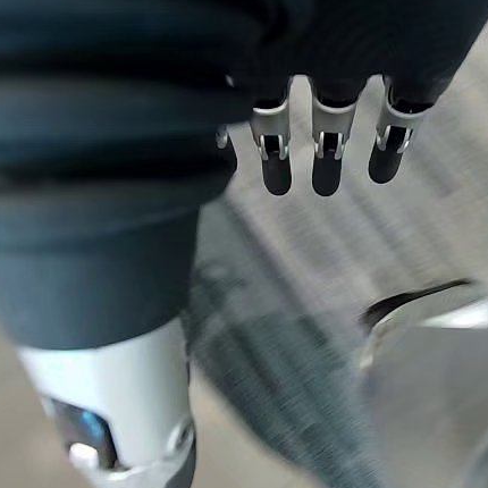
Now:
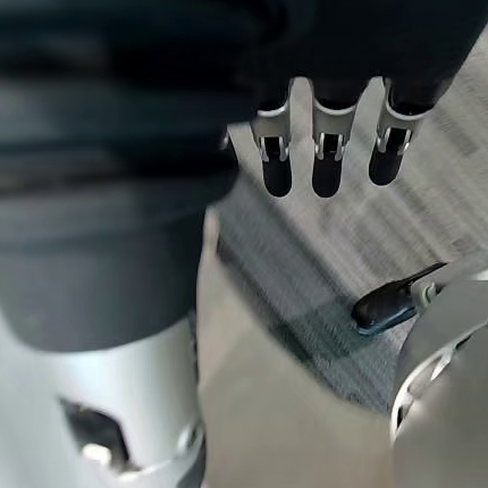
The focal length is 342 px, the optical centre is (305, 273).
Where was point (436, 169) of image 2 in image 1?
[413, 207]
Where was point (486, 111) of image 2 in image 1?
[468, 153]
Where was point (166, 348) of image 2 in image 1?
on the gripper
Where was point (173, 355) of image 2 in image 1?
on the gripper
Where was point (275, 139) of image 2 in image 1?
on the gripper
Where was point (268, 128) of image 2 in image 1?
on the gripper
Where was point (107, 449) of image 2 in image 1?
on the gripper
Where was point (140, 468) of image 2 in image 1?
on the gripper
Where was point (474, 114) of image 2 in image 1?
[457, 154]
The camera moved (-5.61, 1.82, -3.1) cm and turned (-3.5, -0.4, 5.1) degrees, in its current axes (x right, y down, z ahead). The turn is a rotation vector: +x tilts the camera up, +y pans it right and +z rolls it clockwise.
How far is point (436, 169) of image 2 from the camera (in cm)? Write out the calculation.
Match in image 1: (413, 207)
Lens distortion: small
Corrected for the turn = (413, 207) rotated by (3.5, 0.4, -5.1) degrees = (410, 175)
Shift in x = 410 − 436 = -26 px
Pixels from centre = 410 − 305 = 105 px
Depth = (focal length × move right − pixels from centre × move ahead) / shift = (342 × (-5.61) − 105 × (-3.1)) / (-26) = (-1918.62 − (-325.5)) / (-26) = -1593.12 / (-26) = 61.3 cm
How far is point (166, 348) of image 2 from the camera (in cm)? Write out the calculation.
Match in image 1: it moves with the camera, so can't triangulate
Depth by eye ≈ 6.3 cm
